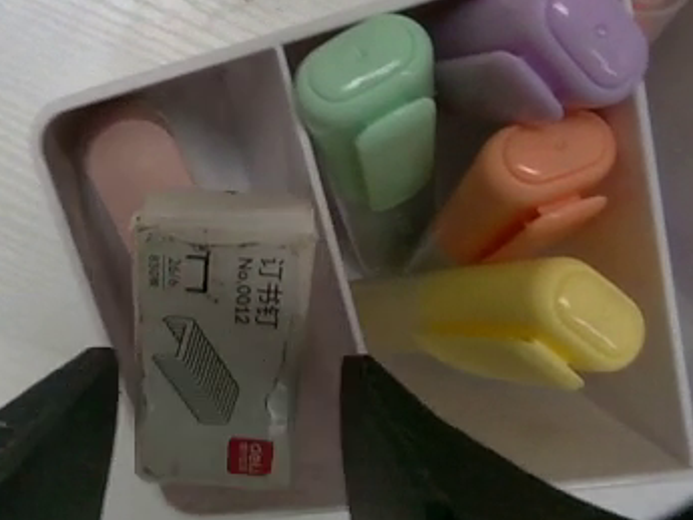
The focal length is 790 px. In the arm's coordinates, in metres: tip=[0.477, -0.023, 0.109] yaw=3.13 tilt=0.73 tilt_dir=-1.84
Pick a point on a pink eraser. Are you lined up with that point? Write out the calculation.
Pink eraser: pixel (135, 163)
Spot straight below the gripper: (226, 366)
Error right in the image ≈ -0.013 m
Error up in the image ≈ 0.037 m
Image right, in the arm's axes = (cos(yaw), sin(yaw)) = (cos(3.13), sin(3.13)) = (-1.000, 0.012)
Image up, in the arm's axes = (-sin(yaw), cos(yaw)) = (-0.012, -1.000)
Move = error right × image right + error up × image up = -0.013 × (-1.000, 0.012) + 0.037 × (-0.012, -1.000) = (0.013, -0.037) m
Target = tip + move = (0.477, -0.023) + (0.013, -0.037) = (0.490, -0.060) m
Length of the move = √(0.013² + (-0.037)²) = 0.039 m
Lined up (within 0.02 m)? 0.039 ≥ 0.02, so no
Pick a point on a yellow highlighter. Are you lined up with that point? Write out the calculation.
Yellow highlighter: pixel (537, 324)
Spot straight below the gripper: (226, 366)
Error right in the image ≈ 0.047 m
Error up in the image ≈ 0.014 m
Image right, in the arm's axes = (cos(yaw), sin(yaw)) = (cos(3.13), sin(3.13)) = (-1.000, 0.012)
Image up, in the arm's axes = (-sin(yaw), cos(yaw)) = (-0.012, -1.000)
Move = error right × image right + error up × image up = 0.047 × (-1.000, 0.012) + 0.014 × (-0.012, -1.000) = (-0.047, -0.013) m
Target = tip + move = (0.477, -0.023) + (-0.047, -0.013) = (0.430, -0.036) m
Length of the move = √((-0.047)² + (-0.013)²) = 0.049 m
Lined up (within 0.02 m)? 0.049 ≥ 0.02, so no
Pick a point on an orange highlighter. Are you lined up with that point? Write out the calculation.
Orange highlighter: pixel (519, 199)
Spot straight below the gripper: (226, 366)
Error right in the image ≈ 0.045 m
Error up in the image ≈ 0.034 m
Image right, in the arm's axes = (cos(yaw), sin(yaw)) = (cos(3.13), sin(3.13)) = (-1.000, 0.012)
Image up, in the arm's axes = (-sin(yaw), cos(yaw)) = (-0.012, -1.000)
Move = error right × image right + error up × image up = 0.045 × (-1.000, 0.012) + 0.034 × (-0.012, -1.000) = (-0.045, -0.033) m
Target = tip + move = (0.477, -0.023) + (-0.045, -0.033) = (0.432, -0.056) m
Length of the move = √((-0.045)² + (-0.033)²) = 0.056 m
Lined up (within 0.02 m)? 0.056 ≥ 0.02, so no
